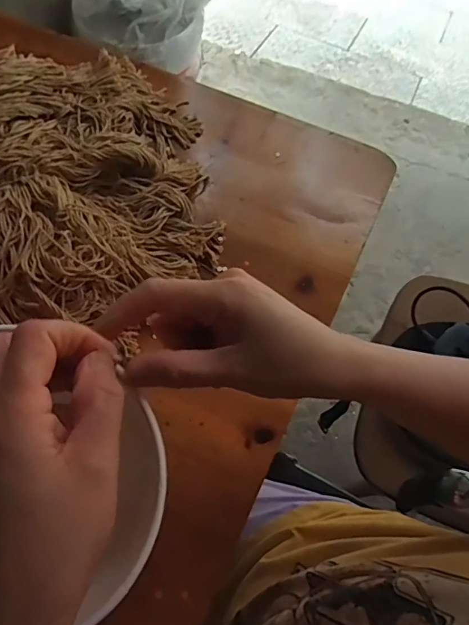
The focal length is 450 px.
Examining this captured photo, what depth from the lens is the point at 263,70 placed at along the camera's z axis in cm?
154.2

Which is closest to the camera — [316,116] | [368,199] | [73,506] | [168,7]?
[73,506]

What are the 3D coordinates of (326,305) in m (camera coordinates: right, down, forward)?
(0.083, -0.006, 0.415)

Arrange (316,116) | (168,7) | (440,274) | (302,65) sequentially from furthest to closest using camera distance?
(302,65) > (316,116) > (440,274) > (168,7)

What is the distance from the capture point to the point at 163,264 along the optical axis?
1.311 ft

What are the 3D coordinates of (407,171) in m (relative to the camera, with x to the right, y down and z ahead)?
(0.486, -0.398, 1.317)

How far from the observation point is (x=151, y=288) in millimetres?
225

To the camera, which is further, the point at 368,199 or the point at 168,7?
the point at 168,7

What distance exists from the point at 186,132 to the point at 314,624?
0.456m

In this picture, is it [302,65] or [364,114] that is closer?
[364,114]

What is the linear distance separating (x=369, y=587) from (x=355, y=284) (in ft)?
3.265

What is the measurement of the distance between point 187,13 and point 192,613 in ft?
3.838

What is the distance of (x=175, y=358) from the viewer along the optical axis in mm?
227

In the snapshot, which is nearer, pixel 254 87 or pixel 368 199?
pixel 368 199

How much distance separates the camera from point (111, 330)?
8.95 inches

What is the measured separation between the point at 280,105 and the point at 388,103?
0.342 m

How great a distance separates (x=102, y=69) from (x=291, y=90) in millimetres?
1151

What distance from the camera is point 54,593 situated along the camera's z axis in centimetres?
15.8

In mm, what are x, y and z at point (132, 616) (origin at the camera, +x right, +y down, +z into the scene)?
(-73, 217, 311)

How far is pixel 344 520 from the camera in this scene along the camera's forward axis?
45.5 cm

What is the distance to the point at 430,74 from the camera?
1726mm

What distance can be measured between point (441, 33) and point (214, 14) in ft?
3.242

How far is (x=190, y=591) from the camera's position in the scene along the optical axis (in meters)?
0.326
